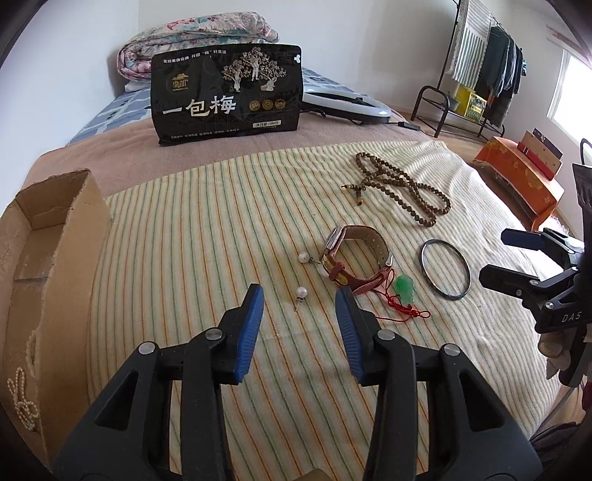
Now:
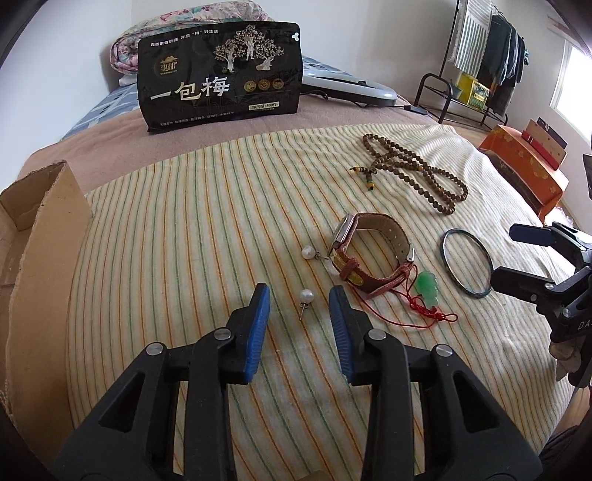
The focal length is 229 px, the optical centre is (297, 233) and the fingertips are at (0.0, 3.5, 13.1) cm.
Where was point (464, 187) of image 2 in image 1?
[447, 201]
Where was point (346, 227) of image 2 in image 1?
[335, 237]
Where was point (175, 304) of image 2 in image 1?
[193, 298]
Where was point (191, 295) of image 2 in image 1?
[207, 291]
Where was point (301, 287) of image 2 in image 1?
[297, 285]
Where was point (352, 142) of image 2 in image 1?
[346, 160]
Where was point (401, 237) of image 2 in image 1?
[382, 246]
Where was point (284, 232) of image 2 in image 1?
[284, 240]
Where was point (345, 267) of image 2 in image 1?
[333, 269]
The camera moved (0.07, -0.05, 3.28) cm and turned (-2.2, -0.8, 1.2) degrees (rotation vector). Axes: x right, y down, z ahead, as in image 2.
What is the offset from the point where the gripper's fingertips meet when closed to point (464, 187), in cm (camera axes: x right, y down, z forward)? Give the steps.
In image 1: (447, 201)
Lens distortion: too large to triangulate
Depth by eye ~ 22.2 cm
Right of the camera ~ 20.6 cm
Down from the camera ~ -5.6 cm
Offset = (right, down, depth) - fingertips = (20.6, -5.6, 22.2) - (0.0, 3.5, 13.1) = (20.6, -9.1, 9.1) cm
Is that point where the fingertips would close? no
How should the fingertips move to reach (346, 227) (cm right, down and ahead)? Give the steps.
In image 1: (335, 237)
Lens distortion: small
With the camera's turn undone = (335, 237) rotated by (2.2, 0.8, -1.2) degrees = (338, 227)
Parallax in x = 338 - 346 = -8 px, too small to triangulate
Depth by eye ~ 14.3 cm
Right of the camera = (x - centre x) * depth / focal length = (346 - 297) * 14.3 / 229 = 3.1 cm
Down from the camera = (y - centre y) * depth / focal length = (227 - 233) * 14.3 / 229 = -0.4 cm
Offset = (right, down, depth) - fingertips = (3.1, -0.4, 14.3) - (0.0, 3.5, 13.1) = (3.1, -3.9, 1.2) cm
Is that point where the fingertips would close? no
